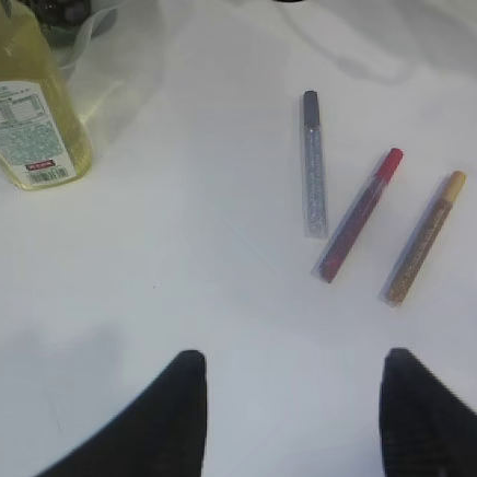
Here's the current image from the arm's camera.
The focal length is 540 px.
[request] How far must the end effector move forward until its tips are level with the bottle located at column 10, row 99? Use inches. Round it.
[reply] 8 in forward.
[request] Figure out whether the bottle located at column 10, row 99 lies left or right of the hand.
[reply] The answer is left.
